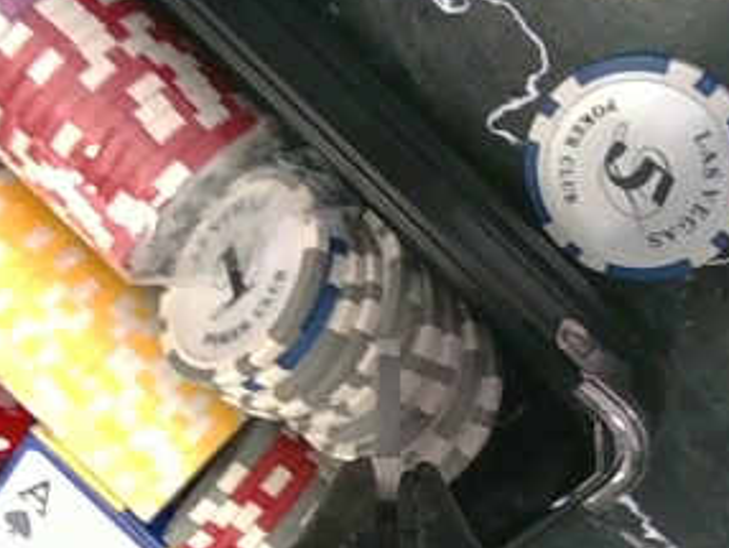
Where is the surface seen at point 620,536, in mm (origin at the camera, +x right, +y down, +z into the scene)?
(54, 55, 206)

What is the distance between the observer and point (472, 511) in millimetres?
175

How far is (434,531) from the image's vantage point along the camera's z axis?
111 millimetres

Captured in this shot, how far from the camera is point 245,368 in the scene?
170mm

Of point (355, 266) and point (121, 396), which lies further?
point (121, 396)

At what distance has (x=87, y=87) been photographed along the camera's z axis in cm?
16.3

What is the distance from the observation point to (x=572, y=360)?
6.17 inches

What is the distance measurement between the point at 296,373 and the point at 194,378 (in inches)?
0.81

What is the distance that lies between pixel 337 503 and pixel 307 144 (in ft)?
0.220

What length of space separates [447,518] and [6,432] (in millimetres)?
154

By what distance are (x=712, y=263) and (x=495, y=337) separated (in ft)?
0.138

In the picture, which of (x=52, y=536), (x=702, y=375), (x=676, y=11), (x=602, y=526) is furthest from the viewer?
(x=52, y=536)

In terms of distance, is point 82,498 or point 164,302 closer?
point 164,302

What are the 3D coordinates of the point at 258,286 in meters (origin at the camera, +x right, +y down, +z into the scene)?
(-0.017, 0.002, 0.165)

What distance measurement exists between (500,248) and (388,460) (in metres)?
0.047

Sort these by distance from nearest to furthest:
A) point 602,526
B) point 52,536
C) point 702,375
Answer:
point 702,375 → point 602,526 → point 52,536

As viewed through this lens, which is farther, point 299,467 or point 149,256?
point 299,467

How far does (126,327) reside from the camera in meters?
0.189

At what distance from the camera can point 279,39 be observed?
168 mm

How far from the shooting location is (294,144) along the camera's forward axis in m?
0.169

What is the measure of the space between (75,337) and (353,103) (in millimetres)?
68

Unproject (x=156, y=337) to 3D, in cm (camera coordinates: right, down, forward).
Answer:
(-3.9, 1.2, 19.1)

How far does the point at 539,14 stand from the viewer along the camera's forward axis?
174 millimetres
